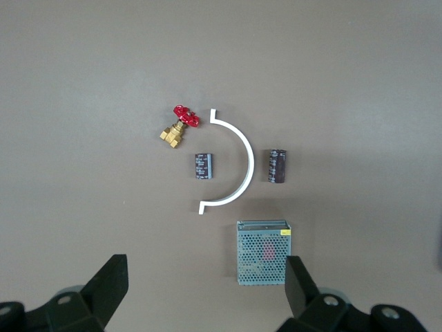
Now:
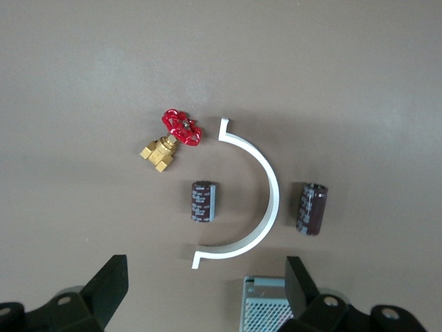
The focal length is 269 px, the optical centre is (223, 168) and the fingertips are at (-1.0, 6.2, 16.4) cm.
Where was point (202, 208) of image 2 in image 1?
[203, 169]
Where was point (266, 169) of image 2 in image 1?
[244, 141]
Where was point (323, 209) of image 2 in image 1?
[284, 164]
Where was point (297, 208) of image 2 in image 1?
[268, 167]
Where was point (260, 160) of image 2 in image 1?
[239, 135]
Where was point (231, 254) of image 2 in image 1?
[225, 201]
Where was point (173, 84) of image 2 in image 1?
[178, 90]
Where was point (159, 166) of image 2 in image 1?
[173, 143]
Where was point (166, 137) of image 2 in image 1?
[176, 123]
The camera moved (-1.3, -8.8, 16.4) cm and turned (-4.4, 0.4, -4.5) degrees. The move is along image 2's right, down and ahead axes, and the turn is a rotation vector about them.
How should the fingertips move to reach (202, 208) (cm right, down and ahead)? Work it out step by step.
Match in image 1: (203, 169)
Lens distortion: small
Corrected for the turn = (203, 169) rotated by (4.4, -0.4, 4.5) degrees = (202, 147)
Shift in y = 147 - 208 = -61 px
Pixels from centre = 147 - 168 = -21 px
Depth = (focal length × move down - pixels from centre × move ahead) / shift = (269 × (-8.8) - (-21) × 16.4) / (-61) = (-2367.2 - (-344.4)) / (-61) = -2022.8 / (-61) = 33.2 cm
Right of the camera = (x - centre x) × depth / focal length = (202 - 223) × 33.2 / 269 = -2.6 cm
Down from the camera = (y - centre y) × depth / focal length = (208 - 168) × 33.2 / 269 = 4.9 cm
Offset = (right, down, depth) - fingertips = (-2.6, 4.9, 33.2) - (-1.0, 6.2, 16.4) = (-1.6, -1.3, 16.8) cm
Would closing now pinch that exact spot? no
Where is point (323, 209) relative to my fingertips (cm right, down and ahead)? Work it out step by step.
Match in image 1: (284, 164)
Lens distortion: small
Corrected for the turn = (284, 164) rotated by (4.4, -0.4, 4.5) degrees = (283, 148)
Shift in y = 148 - 209 = -61 px
Pixels from centre = 148 - 168 = -20 px
Depth = (focal length × move down - pixels from centre × move ahead) / shift = (269 × (-8.8) - (-20) × 16.4) / (-61) = (-2367.2 - (-328)) / (-61) = -2039.2 / (-61) = 33.4 cm
Right of the camera ≈ 12.6 cm
Down from the camera ≈ 5.1 cm
Offset = (right, down, depth) - fingertips = (12.6, 5.1, 33.4) - (-1.0, 6.2, 16.4) = (13.6, -1.1, 17.0) cm
Would closing now pinch that exact spot? no
